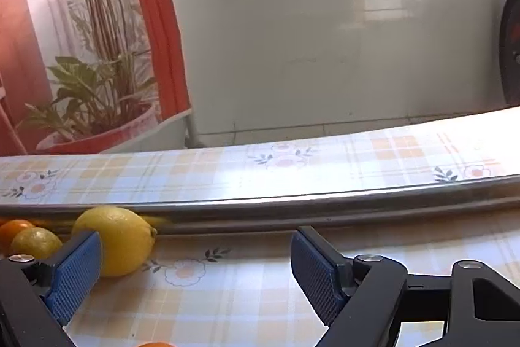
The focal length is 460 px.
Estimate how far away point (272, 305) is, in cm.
29.2
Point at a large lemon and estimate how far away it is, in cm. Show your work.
Pixel: (127, 235)
Opposite edges: (96, 207), (138, 267)
Span in the image = √((138 - 96)² + (267 - 207)²) = 73 px
Actual span ≈ 5.5 cm
Distance from the camera = focal length · actual span / span in the image = 460 · 5.5 / 73 = 34.7 cm
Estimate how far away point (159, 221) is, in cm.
36.9
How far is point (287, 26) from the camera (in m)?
1.384
